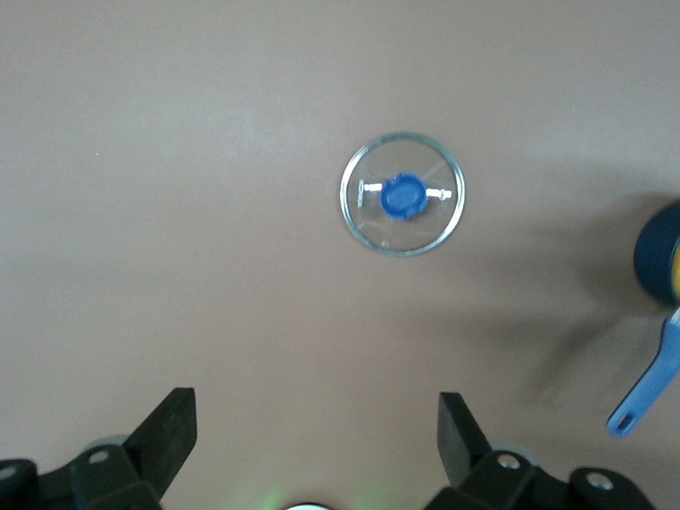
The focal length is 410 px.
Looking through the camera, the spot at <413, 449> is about 65.0 centimetres away.
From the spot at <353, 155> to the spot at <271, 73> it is 15.9 centimetres.
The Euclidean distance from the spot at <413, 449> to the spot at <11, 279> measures 69.7 centimetres.
